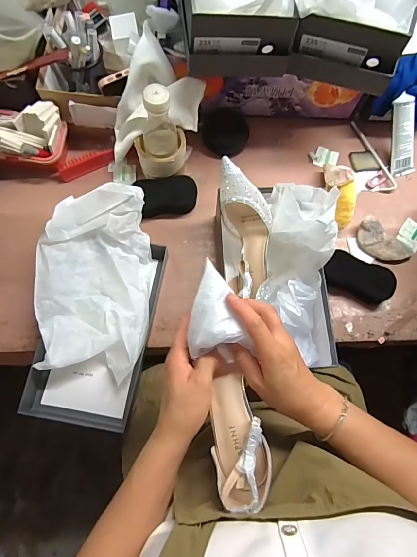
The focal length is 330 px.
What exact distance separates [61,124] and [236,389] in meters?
0.56

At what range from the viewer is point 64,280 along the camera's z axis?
0.54 meters

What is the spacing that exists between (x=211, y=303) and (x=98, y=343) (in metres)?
0.25

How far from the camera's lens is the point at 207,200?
2.129 ft

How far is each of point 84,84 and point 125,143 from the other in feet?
0.54

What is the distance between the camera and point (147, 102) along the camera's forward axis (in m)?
0.48

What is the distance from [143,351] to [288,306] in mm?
249

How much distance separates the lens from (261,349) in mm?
348

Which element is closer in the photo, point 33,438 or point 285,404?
point 285,404

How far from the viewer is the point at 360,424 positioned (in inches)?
14.08

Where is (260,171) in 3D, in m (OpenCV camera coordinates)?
(0.105, -0.214, 0.664)

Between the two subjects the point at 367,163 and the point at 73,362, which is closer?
the point at 73,362

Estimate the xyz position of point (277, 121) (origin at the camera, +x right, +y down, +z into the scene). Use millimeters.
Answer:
(146, -329, 698)

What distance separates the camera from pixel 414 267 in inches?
24.22

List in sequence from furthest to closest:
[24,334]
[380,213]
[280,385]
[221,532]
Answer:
[380,213]
[24,334]
[280,385]
[221,532]

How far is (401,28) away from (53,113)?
563 millimetres

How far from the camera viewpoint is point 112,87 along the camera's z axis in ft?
1.94

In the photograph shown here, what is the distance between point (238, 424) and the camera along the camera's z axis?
14.27 inches

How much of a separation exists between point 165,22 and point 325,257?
18.56 inches

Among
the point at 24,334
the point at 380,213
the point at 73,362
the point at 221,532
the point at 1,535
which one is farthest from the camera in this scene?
the point at 1,535

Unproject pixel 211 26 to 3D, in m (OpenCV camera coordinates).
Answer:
(0.004, -0.362, 0.476)

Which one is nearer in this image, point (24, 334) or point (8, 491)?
point (24, 334)

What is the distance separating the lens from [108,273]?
55.6 cm
